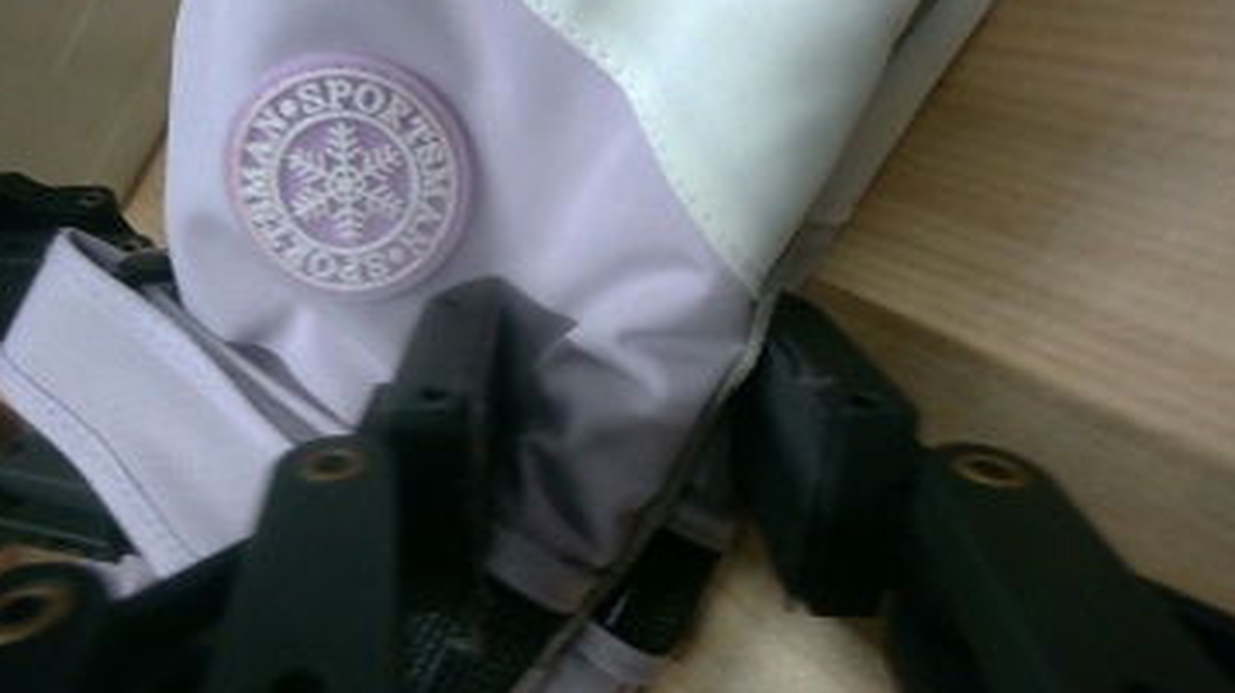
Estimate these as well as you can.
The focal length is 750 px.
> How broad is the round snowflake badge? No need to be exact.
About 3 cm across.
